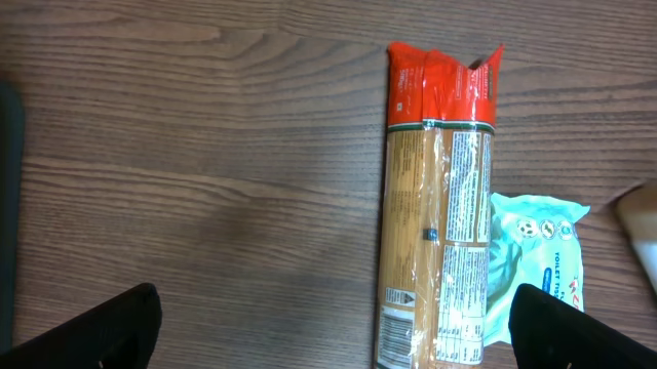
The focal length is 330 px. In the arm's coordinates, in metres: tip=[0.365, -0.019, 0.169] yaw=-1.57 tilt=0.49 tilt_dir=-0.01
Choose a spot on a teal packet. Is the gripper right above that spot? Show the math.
Teal packet: at (535, 242)
Where the gripper would land: (327, 233)
Error right in the picture ≈ 0.153 m
Error up in the picture ≈ -0.002 m
Picture right, in the arm's axes = (cos(yaw), sin(yaw)) = (cos(-1.57), sin(-1.57)) = (0.001, -1.000)
Picture up, in the arm's axes = (-sin(yaw), cos(yaw)) = (1.000, 0.001)
Move = error right · picture right + error up · picture up = 0.153 · (0.001, -1.000) + (-0.002) · (1.000, 0.001) = (-0.002, -0.153) m
New position = tip + move = (0.365, -0.019) + (-0.002, -0.153) = (0.363, -0.172) m
Length of the move = √((-0.002)² + (-0.153)²) = 0.153 m
Lined up (within 0.02 m)? 0.153 ≥ 0.02, so no
